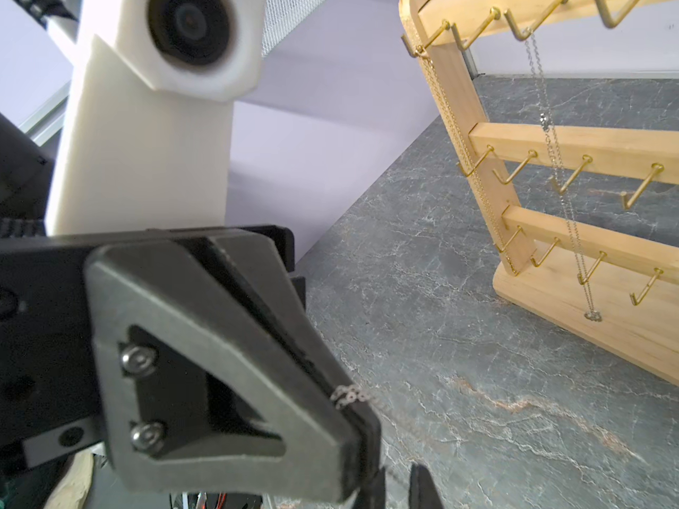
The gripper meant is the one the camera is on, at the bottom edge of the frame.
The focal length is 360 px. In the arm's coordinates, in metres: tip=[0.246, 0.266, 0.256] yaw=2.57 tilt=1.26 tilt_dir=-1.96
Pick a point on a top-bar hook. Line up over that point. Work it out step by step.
Top-bar hook: pixel (561, 0)
Where the gripper would land: (394, 490)
Gap right in the image ≈ 0.099 m
Gap up in the image ≈ 0.175 m
Image right, in the arm's axes = (cos(yaw), sin(yaw)) = (cos(2.57), sin(2.57)) = (-0.841, 0.541)
Image up, in the arm's axes = (-sin(yaw), cos(yaw)) = (-0.541, -0.841)
Move = gap right × image right + gap up × image up = 0.099 × (-0.841, 0.541) + 0.175 × (-0.541, -0.841) = (-0.178, -0.094) m
Goal = tip + move = (0.246, 0.266) + (-0.178, -0.094) = (0.068, 0.172) m
Distance to move = √((-0.178)² + (-0.094)²) = 0.201 m
Lined up before the move (within 0.02 m)? 0.201 ≥ 0.02, so no
